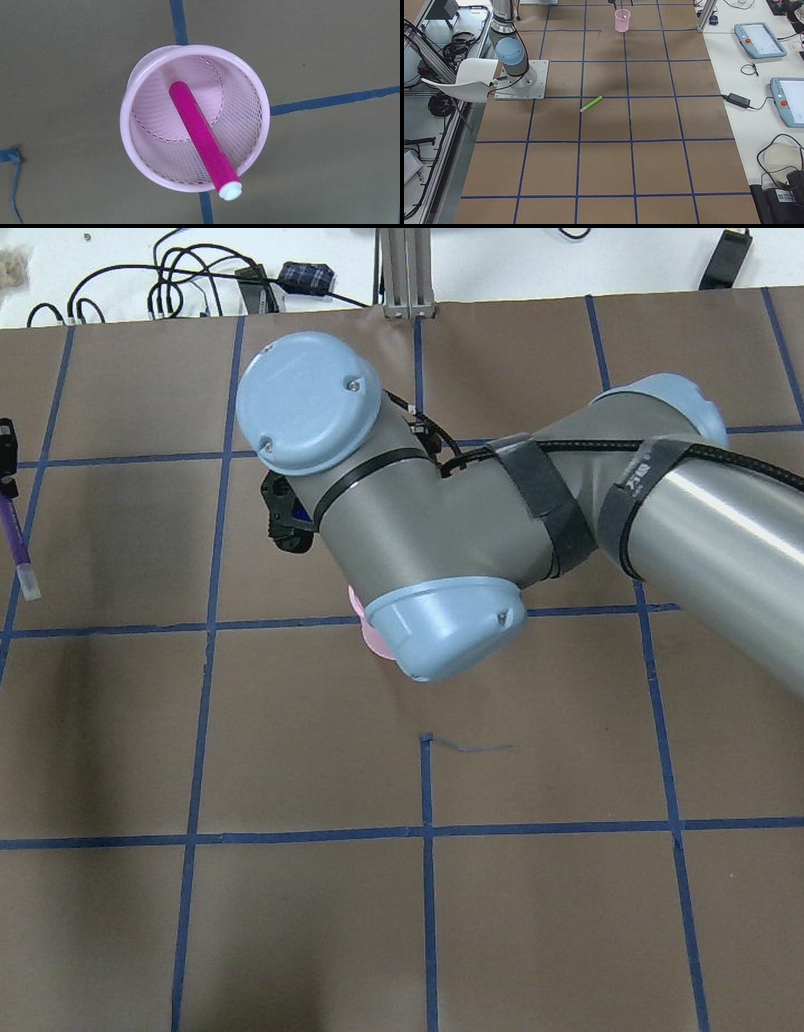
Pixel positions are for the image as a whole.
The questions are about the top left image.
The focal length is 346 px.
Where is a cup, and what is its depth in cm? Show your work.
Position in the image: (148, 164)
Opposite edges: (119, 118), (270, 118)
Size in the image = 270 - 119 = 151 px
Real size ≈ 9.0 cm
Distance = focal length · real size / size in the image = 346 · 9.0 / 151 = 20.6 cm
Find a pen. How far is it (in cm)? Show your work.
Position in the image: (203, 140)
Opposite edges: (194, 145), (213, 136)
Size in the image = √((213 - 194)² + (145 - 136)²) = 21 px
Real size ≈ 1.4 cm
Distance = focal length · real size / size in the image = 346 · 1.4 / 21 = 23.1 cm
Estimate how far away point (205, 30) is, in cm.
28.6
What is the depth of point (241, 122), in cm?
25.4
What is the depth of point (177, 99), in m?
0.25
